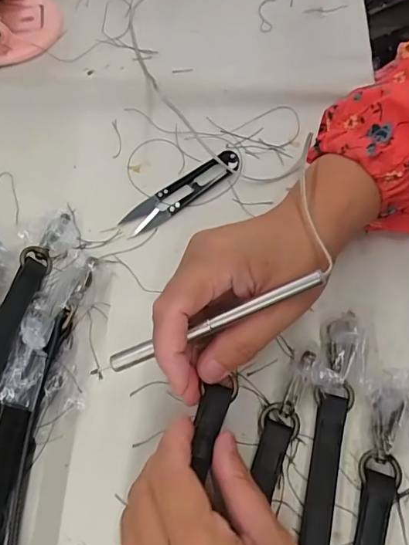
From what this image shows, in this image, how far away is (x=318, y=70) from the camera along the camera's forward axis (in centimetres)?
38.0

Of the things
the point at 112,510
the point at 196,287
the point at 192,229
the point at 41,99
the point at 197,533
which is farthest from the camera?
the point at 41,99

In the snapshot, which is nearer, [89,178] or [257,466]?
[257,466]

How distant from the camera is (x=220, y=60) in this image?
0.376 meters

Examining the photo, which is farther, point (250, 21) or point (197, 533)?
point (250, 21)

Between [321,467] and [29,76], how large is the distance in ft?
1.222

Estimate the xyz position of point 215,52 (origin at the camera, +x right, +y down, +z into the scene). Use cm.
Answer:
(0.9, -19.0, 37.9)

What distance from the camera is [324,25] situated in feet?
1.311

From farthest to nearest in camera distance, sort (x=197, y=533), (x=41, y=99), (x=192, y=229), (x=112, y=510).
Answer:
(x=41, y=99) > (x=192, y=229) > (x=112, y=510) > (x=197, y=533)

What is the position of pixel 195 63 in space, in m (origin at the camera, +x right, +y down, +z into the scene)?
(-0.007, -0.175, 0.368)

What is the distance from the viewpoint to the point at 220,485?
23.7 cm

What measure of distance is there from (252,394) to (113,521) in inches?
4.32

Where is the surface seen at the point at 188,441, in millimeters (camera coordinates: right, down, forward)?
(-9, 85, 234)

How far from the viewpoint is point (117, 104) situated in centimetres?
36.2

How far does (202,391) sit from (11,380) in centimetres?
11.1

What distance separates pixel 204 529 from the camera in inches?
7.62

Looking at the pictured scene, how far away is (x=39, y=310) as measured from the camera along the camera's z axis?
0.961ft

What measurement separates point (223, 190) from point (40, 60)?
0.202m

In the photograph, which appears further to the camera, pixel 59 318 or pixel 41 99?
pixel 41 99

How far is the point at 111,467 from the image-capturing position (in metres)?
0.277

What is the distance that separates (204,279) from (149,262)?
101 mm

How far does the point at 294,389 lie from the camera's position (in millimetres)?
280

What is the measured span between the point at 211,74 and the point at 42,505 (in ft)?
1.092
